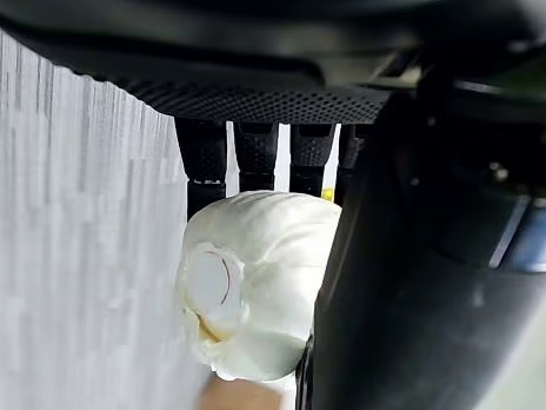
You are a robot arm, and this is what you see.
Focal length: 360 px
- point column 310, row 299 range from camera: 9.6 centimetres.
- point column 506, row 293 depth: 4.7 centimetres.
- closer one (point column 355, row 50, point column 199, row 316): Point column 355, row 50.
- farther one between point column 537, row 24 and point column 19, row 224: Point column 19, row 224.
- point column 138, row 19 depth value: 5.3 centimetres.
